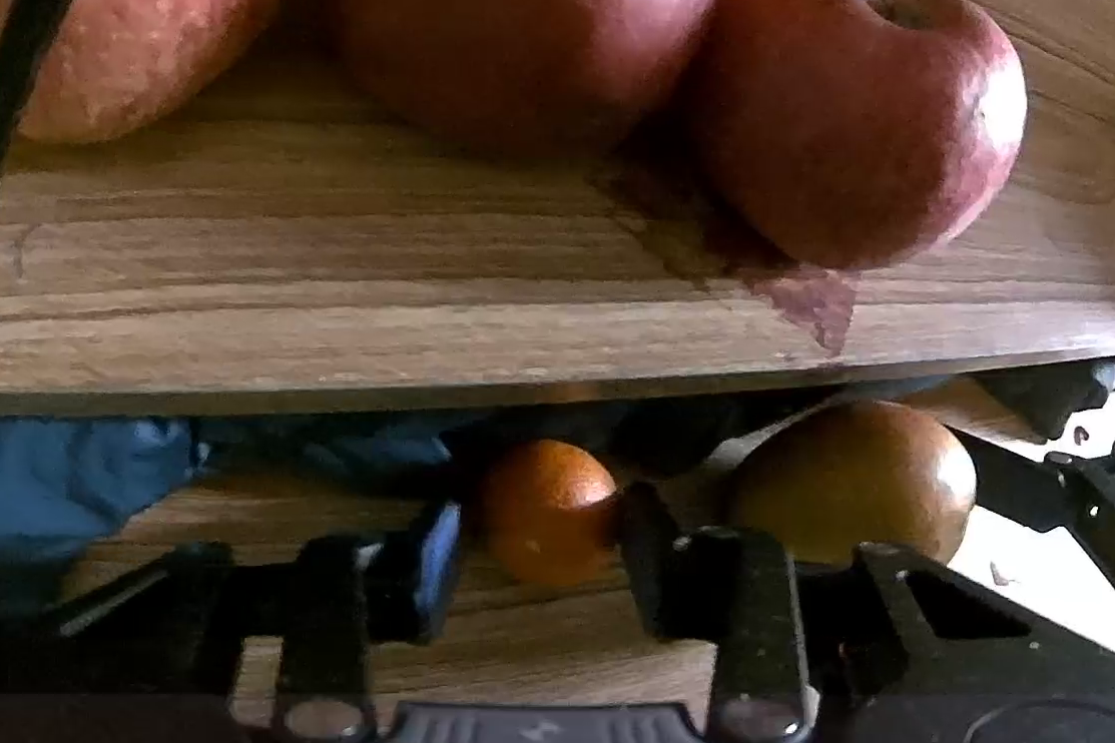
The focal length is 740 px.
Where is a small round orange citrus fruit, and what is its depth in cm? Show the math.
Position in the image: (548, 494)
Edges: (546, 585), (548, 440)
Span in pixels = √((548 − 546)² + (585 − 440)²) = 145 px
Physical span ≈ 3.1 cm
Distance = focal length × physical span / span in pixels = 740 × 3.1 / 145 = 15.8 cm
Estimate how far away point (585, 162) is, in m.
0.140
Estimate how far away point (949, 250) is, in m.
0.170
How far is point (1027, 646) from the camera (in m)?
0.061
